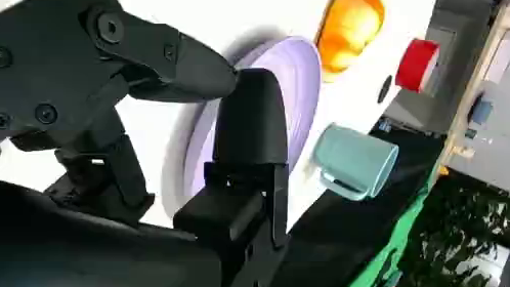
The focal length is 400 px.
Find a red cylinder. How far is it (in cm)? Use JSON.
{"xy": [419, 66], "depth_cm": 75.7}
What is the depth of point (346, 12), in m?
0.41
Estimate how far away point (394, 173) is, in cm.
113.8
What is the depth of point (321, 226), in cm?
105.4
